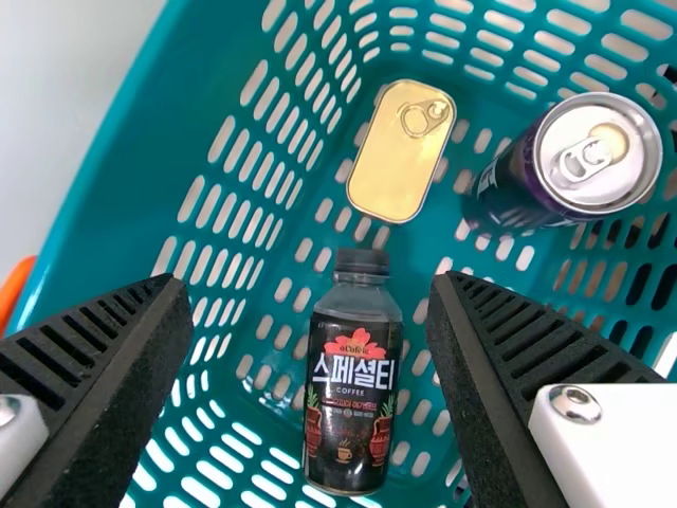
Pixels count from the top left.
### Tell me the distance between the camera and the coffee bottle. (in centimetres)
26.6 cm

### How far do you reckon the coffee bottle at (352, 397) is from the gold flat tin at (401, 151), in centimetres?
17.1 cm

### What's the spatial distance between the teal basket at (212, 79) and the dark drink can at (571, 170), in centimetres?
16.5 cm

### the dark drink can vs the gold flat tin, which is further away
the gold flat tin

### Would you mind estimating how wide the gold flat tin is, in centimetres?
5.6 cm

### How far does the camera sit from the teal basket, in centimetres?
17.9 cm

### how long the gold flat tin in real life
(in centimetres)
10.2 cm

